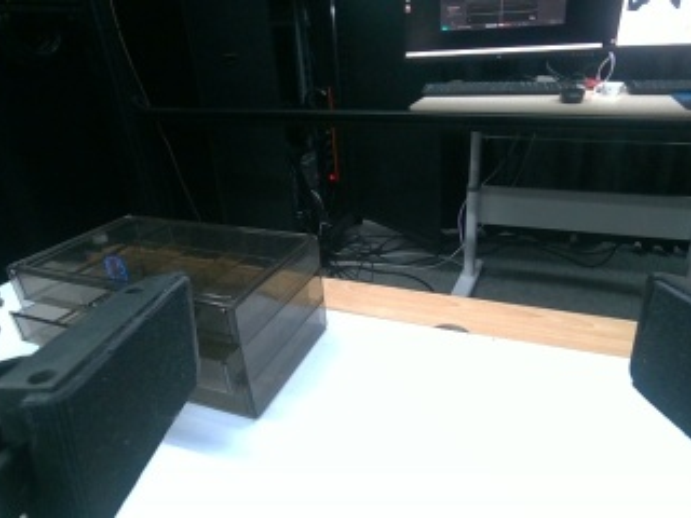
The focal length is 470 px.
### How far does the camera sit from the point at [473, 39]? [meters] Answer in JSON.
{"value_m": 1.489}

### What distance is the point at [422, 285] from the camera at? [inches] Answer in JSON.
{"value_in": 74.2}

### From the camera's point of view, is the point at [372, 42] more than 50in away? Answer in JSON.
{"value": true}

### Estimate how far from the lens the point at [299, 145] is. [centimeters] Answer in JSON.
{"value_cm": 209.6}

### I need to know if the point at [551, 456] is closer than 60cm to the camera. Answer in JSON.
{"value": true}

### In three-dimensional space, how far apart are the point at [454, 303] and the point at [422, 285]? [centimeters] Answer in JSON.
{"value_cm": 136.0}

